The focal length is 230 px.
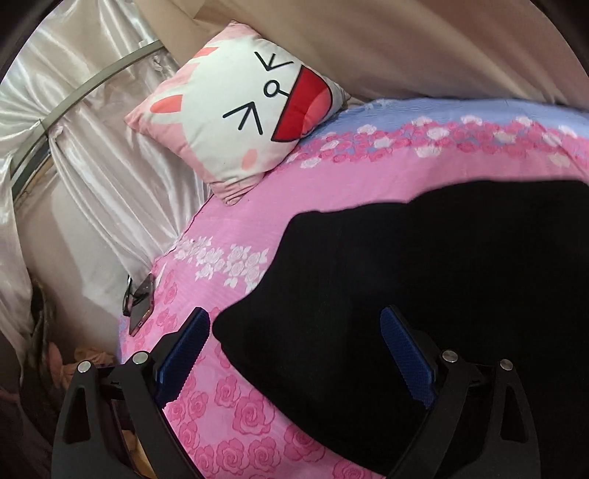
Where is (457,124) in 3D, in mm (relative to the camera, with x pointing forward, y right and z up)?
(242, 243, 184)

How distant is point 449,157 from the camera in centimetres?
21.1

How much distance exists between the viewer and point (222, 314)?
21.8cm

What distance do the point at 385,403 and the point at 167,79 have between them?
24.14 inches

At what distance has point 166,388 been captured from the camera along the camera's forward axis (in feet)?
0.20

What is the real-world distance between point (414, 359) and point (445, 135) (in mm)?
310

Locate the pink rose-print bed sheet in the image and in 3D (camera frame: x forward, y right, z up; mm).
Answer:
(228, 402), at (152, -57, -130)

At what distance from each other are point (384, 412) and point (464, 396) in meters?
0.07

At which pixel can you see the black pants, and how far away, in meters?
(423,287), 0.134 meters

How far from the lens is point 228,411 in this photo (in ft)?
0.48

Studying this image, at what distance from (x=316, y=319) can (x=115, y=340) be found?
530mm

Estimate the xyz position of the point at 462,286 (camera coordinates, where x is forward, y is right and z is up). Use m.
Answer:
(0.118, 0.108, -0.026)

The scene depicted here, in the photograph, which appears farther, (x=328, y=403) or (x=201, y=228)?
(x=201, y=228)

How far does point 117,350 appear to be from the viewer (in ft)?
1.23

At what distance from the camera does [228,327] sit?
7.96 inches

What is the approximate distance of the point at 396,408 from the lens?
9.4cm

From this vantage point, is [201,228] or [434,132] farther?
[201,228]

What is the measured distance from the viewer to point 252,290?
9.07 inches

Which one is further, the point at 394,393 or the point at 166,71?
the point at 166,71
